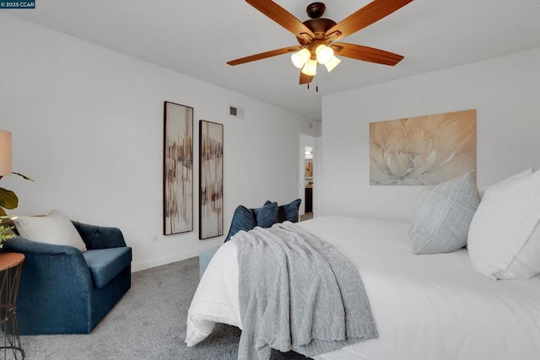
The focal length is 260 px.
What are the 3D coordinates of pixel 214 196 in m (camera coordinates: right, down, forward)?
(-0.86, 0.25, 4.10)

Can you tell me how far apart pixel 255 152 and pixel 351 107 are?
6.01ft

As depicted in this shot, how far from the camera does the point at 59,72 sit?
262cm

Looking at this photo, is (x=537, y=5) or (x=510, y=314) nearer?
(x=510, y=314)

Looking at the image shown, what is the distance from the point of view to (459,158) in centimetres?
339

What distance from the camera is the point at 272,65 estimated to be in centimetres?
336

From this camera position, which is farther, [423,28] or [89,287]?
[423,28]

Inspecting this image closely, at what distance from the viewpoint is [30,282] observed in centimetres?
184

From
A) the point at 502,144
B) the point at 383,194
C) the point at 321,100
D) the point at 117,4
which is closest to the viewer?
the point at 117,4

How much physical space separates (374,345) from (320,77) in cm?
345

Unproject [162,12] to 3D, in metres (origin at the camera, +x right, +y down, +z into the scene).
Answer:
(-0.93, -1.45, 2.27)

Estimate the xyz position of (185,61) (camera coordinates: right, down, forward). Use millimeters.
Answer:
(-1061, -1479, 3285)

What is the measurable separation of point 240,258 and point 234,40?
2.26 m

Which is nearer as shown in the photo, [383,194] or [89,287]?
[89,287]

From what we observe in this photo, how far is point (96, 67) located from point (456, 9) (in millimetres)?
3555

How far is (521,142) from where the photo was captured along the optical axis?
3068 mm

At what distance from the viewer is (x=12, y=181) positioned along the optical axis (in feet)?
7.73

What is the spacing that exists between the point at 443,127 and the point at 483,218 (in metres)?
2.69

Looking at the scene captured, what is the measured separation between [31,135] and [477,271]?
11.6 ft

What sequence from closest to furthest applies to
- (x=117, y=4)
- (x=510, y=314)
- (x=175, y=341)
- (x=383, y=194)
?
1. (x=510, y=314)
2. (x=175, y=341)
3. (x=117, y=4)
4. (x=383, y=194)

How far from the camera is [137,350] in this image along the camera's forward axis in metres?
1.68

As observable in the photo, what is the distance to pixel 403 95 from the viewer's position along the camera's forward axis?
12.6 ft

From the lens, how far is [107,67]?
116 inches
